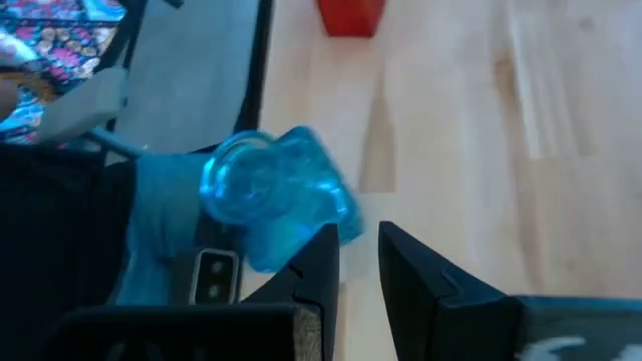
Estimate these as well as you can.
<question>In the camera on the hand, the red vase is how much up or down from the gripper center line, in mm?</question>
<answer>up by 92</answer>
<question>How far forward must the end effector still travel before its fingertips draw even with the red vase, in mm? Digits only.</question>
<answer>231</answer>
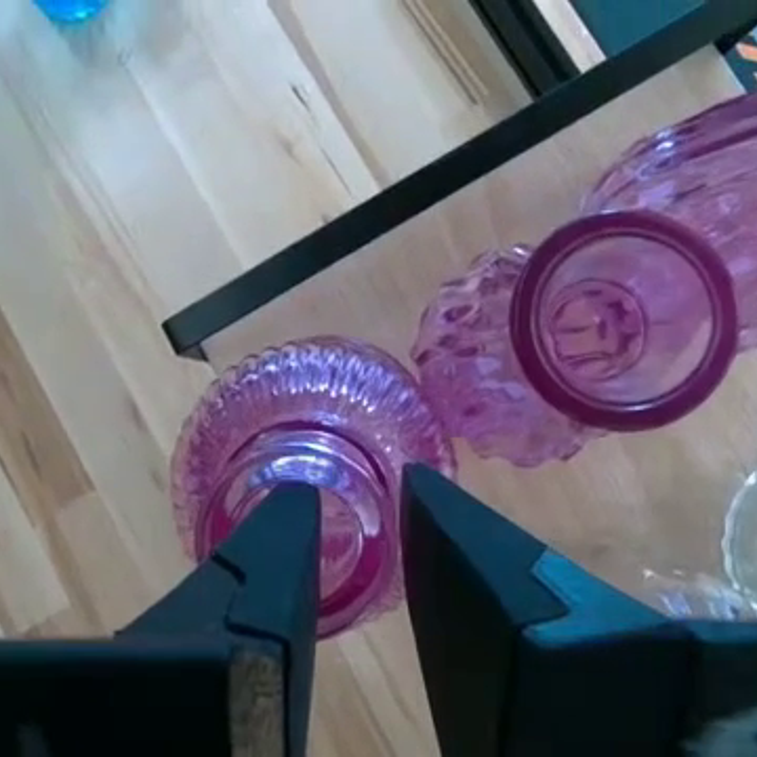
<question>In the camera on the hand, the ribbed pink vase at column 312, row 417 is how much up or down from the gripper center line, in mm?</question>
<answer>up by 11</answer>
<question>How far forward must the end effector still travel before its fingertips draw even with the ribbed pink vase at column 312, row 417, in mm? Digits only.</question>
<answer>6</answer>
